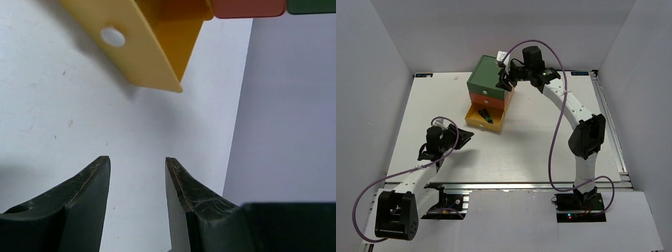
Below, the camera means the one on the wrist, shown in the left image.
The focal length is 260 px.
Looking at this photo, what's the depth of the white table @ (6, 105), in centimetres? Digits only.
17.4
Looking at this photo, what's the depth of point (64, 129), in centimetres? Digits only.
22.4
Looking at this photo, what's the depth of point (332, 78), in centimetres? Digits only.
78.5
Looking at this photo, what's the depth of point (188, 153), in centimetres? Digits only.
50.0
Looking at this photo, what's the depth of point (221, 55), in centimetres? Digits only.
59.9
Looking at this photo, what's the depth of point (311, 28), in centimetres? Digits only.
82.3
